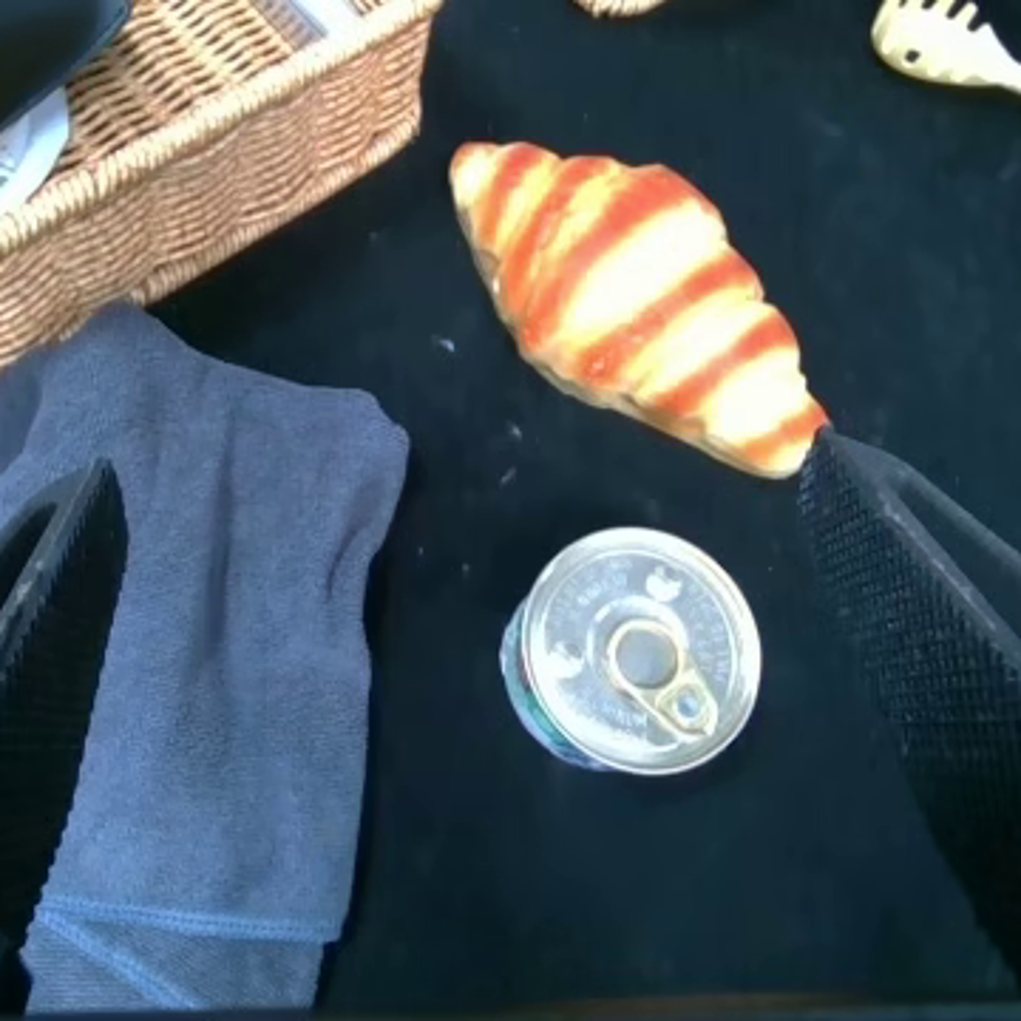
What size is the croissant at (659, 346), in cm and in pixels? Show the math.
Real size ≈ 12.2 cm
Edge pixels: (536, 147), (732, 463)
Size in the image = √((732 − 536)² + (463 − 147)²) = 372 px
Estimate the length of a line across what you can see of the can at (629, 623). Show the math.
Real size ≈ 6.6 cm
Edge pixels: (629, 528), (629, 772)
Size in the image = 772 − 528 = 244 px
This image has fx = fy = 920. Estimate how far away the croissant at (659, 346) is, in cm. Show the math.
Distance from the camera = focal length × real size ÷ size in the image = 920 × 12.2 ÷ 372 = 30.2 cm
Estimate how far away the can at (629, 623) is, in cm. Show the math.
Distance from the camera = focal length × real size ÷ size in the image = 920 × 6.6 ÷ 244 = 24.9 cm
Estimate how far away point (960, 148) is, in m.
0.368
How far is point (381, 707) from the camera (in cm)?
26.7
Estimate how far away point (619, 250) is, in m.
0.281
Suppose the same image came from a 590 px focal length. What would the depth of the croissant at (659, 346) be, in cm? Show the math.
Distance from the camera = focal length × real size ÷ size in the image = 590 × 12.2 ÷ 372 = 19.3 cm
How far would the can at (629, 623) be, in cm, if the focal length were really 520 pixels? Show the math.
Distance from the camera = focal length × real size ÷ size in the image = 520 × 6.6 ÷ 244 = 14.1 cm
